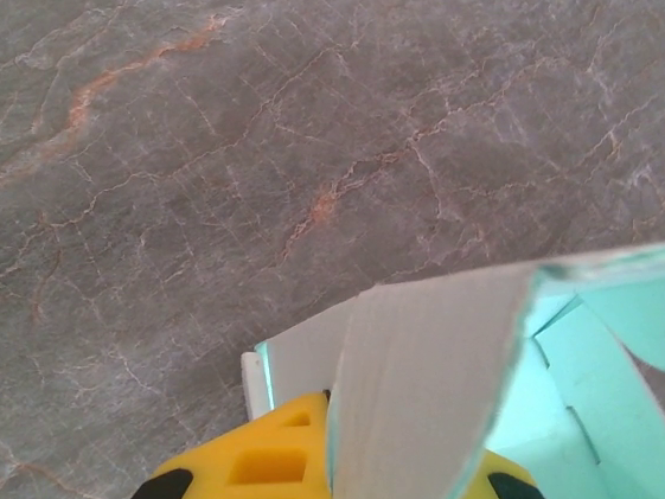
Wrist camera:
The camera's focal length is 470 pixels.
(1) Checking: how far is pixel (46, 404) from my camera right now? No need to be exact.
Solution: 17 cm.
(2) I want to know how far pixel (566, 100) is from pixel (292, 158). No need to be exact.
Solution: 18 cm.
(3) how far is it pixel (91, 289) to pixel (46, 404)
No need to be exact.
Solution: 4 cm.
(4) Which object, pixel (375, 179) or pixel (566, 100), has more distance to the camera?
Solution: Pixel (566, 100).
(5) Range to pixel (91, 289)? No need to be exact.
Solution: 18 cm.
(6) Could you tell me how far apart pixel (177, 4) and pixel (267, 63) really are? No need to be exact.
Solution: 5 cm.
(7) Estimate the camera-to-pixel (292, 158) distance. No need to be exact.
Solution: 22 cm.
